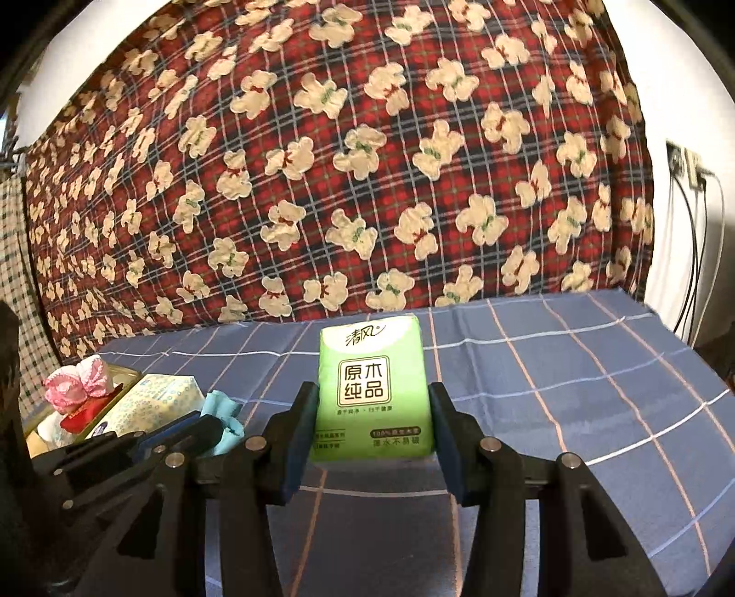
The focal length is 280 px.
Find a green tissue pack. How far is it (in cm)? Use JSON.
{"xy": [373, 392], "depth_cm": 10.8}
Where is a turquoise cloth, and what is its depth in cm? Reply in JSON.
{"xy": [218, 405], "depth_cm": 14.8}
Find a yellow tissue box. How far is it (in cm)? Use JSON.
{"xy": [156, 401], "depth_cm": 18.9}
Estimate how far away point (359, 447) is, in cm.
9.7
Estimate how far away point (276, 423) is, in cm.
8.8
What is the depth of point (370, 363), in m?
0.118
